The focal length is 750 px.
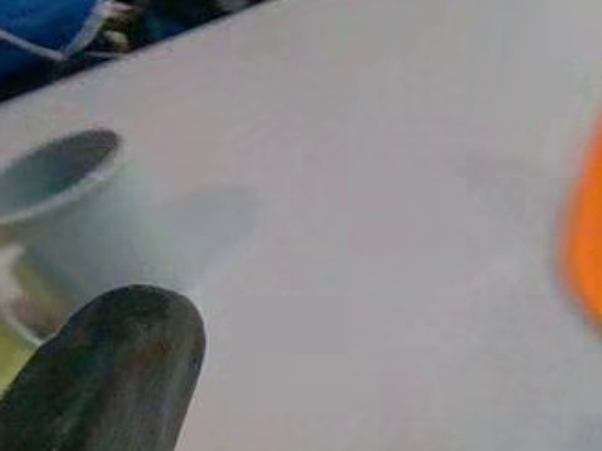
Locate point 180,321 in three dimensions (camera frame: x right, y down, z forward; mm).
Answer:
(-15, 12, 97)

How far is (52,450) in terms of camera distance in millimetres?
64

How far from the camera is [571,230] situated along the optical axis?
1.029 feet

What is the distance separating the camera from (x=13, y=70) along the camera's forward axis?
87.2 centimetres

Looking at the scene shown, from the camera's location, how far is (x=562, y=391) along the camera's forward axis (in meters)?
0.25

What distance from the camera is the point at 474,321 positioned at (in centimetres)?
29.4

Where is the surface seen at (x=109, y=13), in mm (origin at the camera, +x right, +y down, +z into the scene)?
(-224, -248, 919)

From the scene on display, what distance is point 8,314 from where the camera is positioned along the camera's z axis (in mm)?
334

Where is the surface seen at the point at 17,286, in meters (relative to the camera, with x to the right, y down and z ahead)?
(-0.126, 0.028, 0.345)

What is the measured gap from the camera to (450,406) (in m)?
0.26

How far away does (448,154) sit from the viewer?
1.344ft

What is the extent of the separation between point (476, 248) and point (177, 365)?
25.5cm

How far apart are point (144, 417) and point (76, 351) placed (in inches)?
0.41

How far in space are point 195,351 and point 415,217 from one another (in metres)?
0.28

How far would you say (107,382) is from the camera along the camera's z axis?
74 mm
